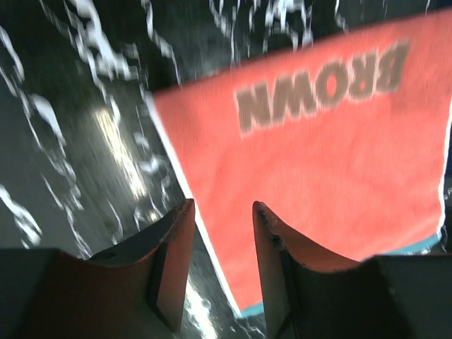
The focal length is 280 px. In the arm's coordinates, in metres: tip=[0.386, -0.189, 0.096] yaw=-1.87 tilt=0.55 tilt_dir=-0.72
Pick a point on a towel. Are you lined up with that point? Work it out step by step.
Towel: pixel (328, 132)
Where the gripper would land: (200, 160)
Error right in the picture ≈ 0.112 m
Error up in the picture ≈ 0.020 m
Picture right, in the arm's axes = (cos(yaw), sin(yaw)) = (cos(-1.87), sin(-1.87)) = (-0.295, -0.956)
Picture up, in the arm's axes = (-sin(yaw), cos(yaw)) = (0.956, -0.295)
Move = error right × picture right + error up × picture up = 0.112 × (-0.295, -0.956) + 0.020 × (0.956, -0.295) = (-0.014, -0.113) m
New position = tip + move = (0.386, -0.189) + (-0.014, -0.113) = (0.372, -0.302) m
Distance to move = √((-0.014)² + (-0.113)²) = 0.114 m
Lined up (within 0.02 m)? 0.114 ≥ 0.02, so no
